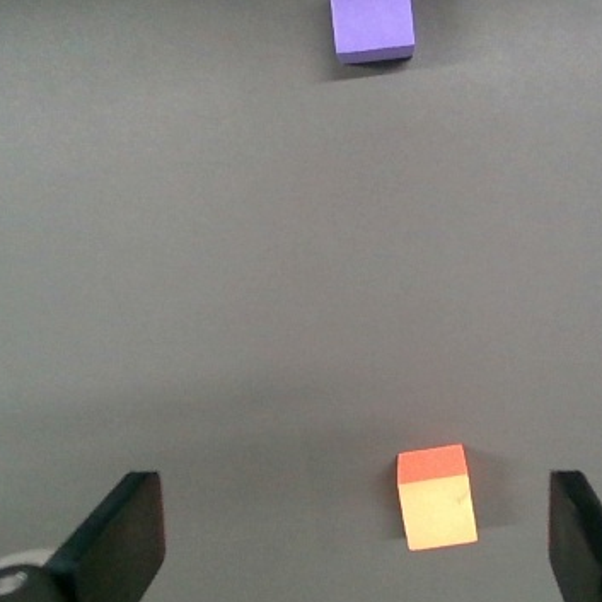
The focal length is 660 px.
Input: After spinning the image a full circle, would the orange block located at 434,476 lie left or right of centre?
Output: right
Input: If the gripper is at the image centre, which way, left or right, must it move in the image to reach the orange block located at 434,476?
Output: right
